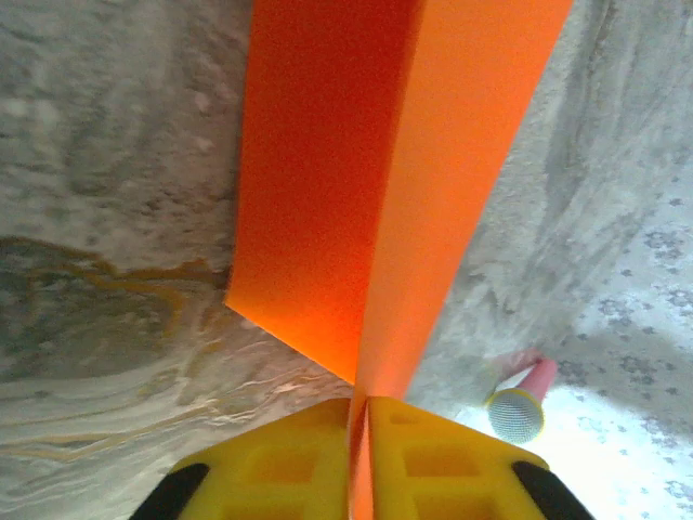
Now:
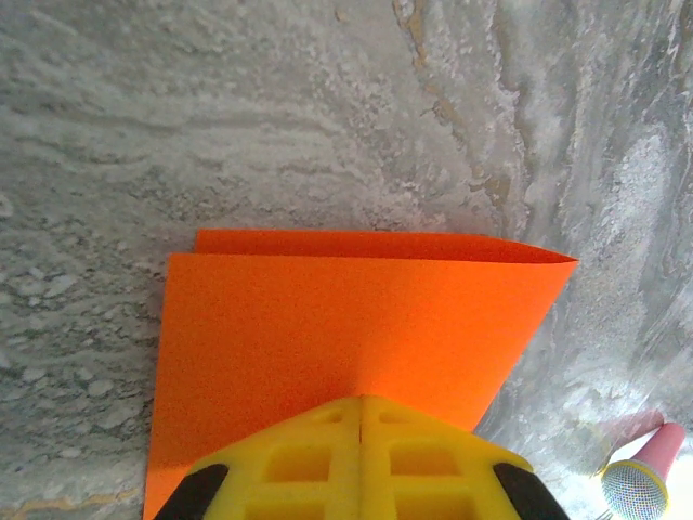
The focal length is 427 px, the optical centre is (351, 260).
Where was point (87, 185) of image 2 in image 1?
out of view
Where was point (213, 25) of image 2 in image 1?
out of view
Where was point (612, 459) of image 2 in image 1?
[499, 387]
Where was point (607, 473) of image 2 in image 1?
[497, 399]
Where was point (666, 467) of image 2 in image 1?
[542, 394]
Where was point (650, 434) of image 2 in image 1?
[530, 368]
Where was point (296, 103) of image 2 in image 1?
out of view
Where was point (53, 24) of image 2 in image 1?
out of view
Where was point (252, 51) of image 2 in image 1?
out of view
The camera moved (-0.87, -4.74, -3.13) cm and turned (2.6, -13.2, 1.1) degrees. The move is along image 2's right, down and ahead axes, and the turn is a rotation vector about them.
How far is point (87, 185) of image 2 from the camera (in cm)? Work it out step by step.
Match in image 1: out of view, so can't triangulate
Depth ≈ 5.3 cm
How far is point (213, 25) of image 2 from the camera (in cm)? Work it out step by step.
Match in image 1: out of view, so can't triangulate
Depth ≈ 5.2 cm
